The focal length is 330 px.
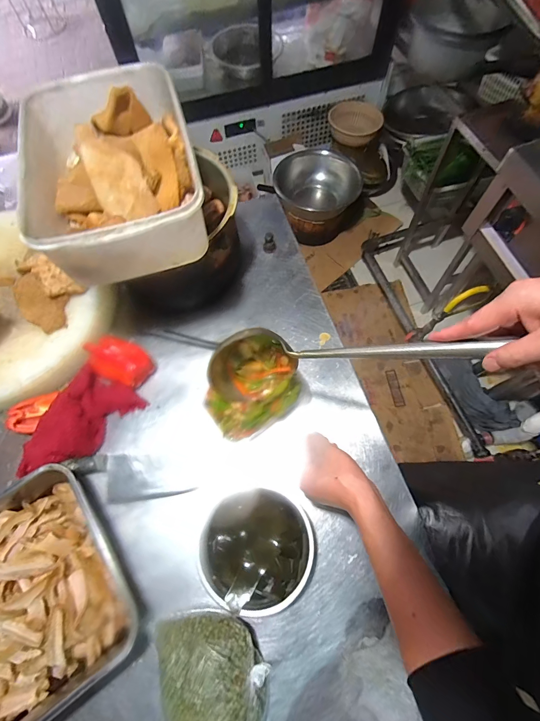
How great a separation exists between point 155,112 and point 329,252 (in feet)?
4.071

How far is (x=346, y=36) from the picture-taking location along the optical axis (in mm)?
1165

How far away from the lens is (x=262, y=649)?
420 mm

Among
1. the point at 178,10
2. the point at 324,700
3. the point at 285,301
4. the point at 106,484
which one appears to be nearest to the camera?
the point at 324,700

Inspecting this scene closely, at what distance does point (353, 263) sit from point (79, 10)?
1686 millimetres

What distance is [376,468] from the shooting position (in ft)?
1.702

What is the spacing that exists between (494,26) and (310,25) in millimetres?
567

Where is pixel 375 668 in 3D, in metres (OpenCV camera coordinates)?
(0.124, 0.363, 0.387)

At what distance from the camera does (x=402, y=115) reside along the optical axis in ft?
4.775

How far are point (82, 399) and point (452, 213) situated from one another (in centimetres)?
158.1

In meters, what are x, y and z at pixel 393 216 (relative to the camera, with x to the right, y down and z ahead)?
(0.648, -0.752, 1.720)

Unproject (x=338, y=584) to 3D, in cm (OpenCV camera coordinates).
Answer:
(9.4, 31.0, 45.6)

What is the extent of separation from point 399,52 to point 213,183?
123.4 centimetres

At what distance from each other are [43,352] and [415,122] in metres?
1.702

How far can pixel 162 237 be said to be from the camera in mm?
416

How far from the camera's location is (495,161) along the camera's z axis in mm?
897

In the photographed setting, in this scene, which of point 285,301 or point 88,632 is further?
point 285,301

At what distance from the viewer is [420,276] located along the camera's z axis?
1520 mm

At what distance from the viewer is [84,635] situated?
41.2 cm

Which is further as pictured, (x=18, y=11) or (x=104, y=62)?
(x=104, y=62)

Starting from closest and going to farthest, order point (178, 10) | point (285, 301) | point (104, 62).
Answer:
1. point (285, 301)
2. point (178, 10)
3. point (104, 62)

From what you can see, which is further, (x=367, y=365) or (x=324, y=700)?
(x=367, y=365)

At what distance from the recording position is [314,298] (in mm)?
662
